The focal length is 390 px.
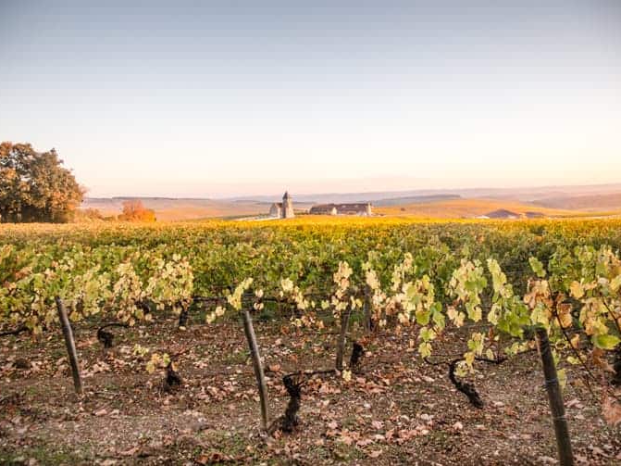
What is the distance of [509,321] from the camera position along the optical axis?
3852 millimetres

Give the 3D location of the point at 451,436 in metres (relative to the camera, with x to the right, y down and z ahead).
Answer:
(1.80, 2.61, 5.01)

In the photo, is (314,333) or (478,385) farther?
(314,333)

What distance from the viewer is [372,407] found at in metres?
5.82

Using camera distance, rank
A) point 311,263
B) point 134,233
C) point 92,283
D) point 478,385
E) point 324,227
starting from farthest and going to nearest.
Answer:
point 324,227 → point 134,233 → point 311,263 → point 92,283 → point 478,385

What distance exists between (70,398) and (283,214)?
2665 inches

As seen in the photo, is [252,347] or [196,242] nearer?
[252,347]

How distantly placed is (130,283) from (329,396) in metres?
5.73

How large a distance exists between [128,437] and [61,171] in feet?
181

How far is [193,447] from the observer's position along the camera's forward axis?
192 inches

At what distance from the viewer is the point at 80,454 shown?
4841mm

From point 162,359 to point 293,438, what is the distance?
2554mm

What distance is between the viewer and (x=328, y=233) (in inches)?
846

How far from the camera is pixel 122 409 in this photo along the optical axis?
5958 millimetres

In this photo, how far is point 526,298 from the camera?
3.44 meters

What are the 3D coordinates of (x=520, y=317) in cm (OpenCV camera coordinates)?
(202, 81, 376)

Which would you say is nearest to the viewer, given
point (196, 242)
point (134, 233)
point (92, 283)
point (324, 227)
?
point (92, 283)

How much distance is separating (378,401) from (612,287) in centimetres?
362

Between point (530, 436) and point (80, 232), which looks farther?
point (80, 232)

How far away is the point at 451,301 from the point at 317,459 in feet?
24.8

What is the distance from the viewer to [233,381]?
6.75 meters

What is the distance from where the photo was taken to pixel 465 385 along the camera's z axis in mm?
5749

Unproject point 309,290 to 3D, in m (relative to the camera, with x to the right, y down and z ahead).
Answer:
(-0.02, 1.54, 10.46)
